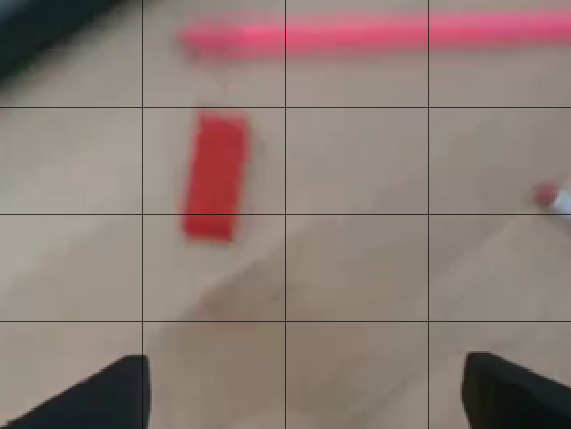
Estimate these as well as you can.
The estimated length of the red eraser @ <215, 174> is 52mm.
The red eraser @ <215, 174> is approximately 22mm in width.
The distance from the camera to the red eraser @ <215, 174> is 216mm.
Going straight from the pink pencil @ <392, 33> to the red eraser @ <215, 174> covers 92mm.
